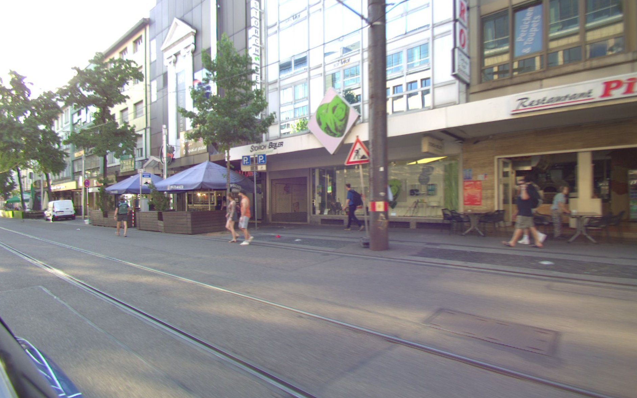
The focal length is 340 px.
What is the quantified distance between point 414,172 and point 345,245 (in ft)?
19.3

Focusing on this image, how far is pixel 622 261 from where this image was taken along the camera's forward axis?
6.91 metres

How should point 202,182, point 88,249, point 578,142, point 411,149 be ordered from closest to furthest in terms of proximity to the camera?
1. point 578,142
2. point 88,249
3. point 411,149
4. point 202,182

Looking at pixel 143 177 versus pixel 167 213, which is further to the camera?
pixel 143 177

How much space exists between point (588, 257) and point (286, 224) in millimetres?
13378

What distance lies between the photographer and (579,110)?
317 inches

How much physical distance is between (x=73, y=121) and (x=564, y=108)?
52.4 meters

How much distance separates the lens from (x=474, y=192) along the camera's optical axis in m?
11.8

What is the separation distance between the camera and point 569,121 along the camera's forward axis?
9.74m

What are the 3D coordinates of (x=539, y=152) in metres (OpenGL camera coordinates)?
(6.89, 1.41, -10.58)

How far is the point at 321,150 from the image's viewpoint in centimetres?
1418

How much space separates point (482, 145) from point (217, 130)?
955 centimetres

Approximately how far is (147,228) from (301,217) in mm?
7966

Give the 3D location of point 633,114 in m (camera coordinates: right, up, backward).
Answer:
(8.36, 2.18, -9.06)

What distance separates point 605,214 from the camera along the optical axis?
9929 millimetres

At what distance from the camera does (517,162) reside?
12.7 metres

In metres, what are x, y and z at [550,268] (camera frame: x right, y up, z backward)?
(4.52, -1.31, -6.62)

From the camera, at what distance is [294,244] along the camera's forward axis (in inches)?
436

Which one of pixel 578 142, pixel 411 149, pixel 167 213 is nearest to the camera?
pixel 578 142

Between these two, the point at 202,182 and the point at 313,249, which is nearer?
the point at 313,249

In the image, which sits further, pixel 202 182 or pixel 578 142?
pixel 202 182

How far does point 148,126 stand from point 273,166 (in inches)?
651

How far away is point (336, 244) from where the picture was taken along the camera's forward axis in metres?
10.6
